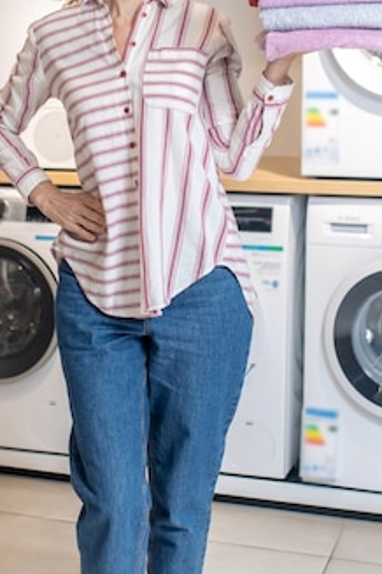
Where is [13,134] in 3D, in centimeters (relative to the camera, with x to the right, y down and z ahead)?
(-34, -29, 229)

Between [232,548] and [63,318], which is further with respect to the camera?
[232,548]

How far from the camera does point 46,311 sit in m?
3.52

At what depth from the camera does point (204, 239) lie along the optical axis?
6.55ft

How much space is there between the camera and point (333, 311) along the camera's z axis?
3.29 metres

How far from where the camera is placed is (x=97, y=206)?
2057 millimetres

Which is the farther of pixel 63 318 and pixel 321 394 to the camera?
pixel 321 394

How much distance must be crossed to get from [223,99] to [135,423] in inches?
22.3

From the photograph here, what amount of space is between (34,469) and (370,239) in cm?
121

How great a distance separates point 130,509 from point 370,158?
152 cm

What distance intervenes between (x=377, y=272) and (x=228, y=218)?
49.4 inches

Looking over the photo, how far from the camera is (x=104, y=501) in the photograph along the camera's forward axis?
2.02 metres

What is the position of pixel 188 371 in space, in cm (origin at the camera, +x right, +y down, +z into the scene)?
(0, 14, 201)

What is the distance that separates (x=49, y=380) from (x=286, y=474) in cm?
73

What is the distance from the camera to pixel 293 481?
3411 mm

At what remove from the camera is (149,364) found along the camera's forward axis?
80.6 inches

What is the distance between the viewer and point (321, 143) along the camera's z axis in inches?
129

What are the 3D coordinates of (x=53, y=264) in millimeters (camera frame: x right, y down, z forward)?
(-394, -65, 3490)

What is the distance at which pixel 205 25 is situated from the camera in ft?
6.67

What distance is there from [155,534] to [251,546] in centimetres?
105

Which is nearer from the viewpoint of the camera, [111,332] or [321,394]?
[111,332]
